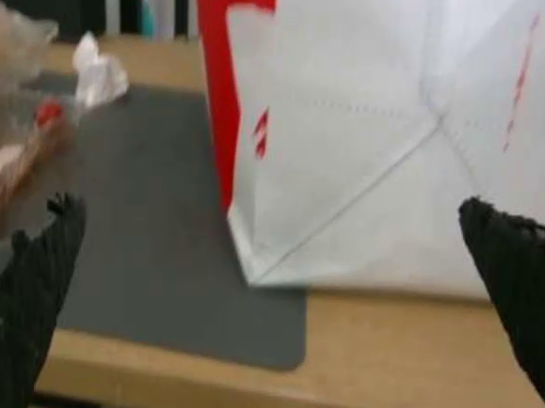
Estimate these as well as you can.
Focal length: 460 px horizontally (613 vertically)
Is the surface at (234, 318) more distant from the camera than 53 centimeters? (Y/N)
N
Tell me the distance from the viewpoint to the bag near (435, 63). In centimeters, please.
26.3 centimeters
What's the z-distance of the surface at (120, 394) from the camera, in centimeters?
25.1 centimeters
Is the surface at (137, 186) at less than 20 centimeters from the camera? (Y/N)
N
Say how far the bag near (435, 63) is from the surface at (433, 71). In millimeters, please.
4 millimeters
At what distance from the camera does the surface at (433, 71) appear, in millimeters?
264 millimeters
